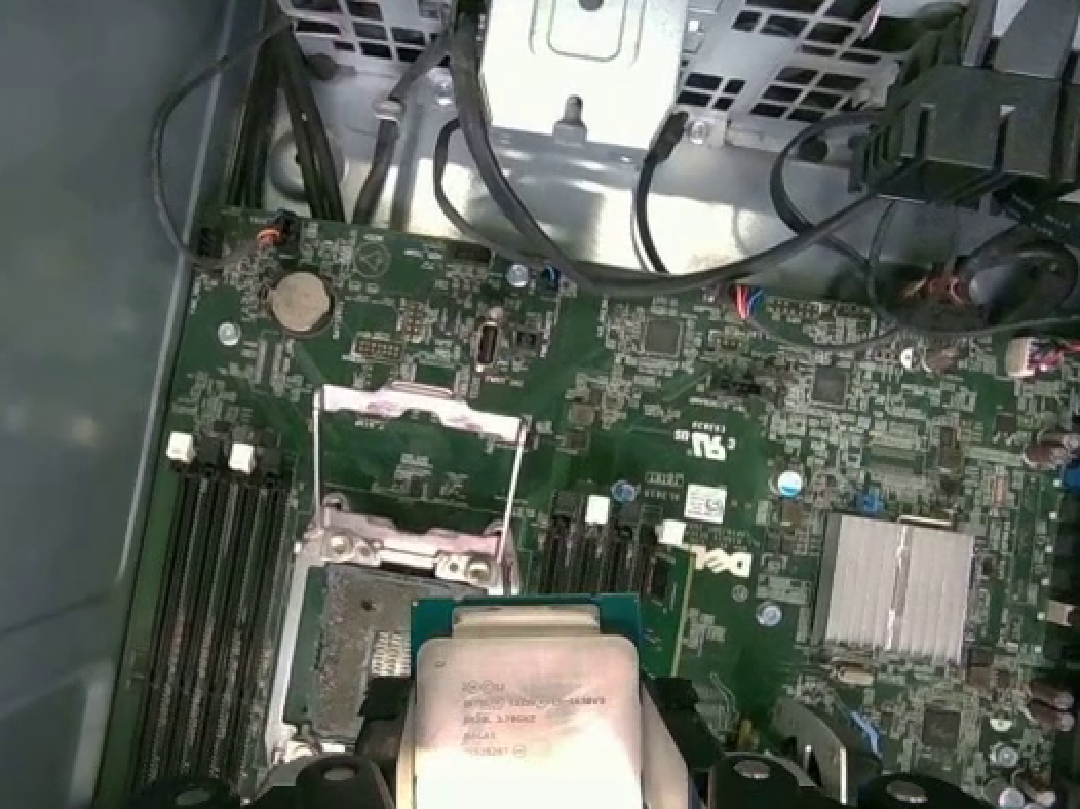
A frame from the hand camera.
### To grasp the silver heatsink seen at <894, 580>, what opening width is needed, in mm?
47 mm

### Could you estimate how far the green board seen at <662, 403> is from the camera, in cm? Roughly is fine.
28 cm

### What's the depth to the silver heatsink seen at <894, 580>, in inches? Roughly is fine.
10 in

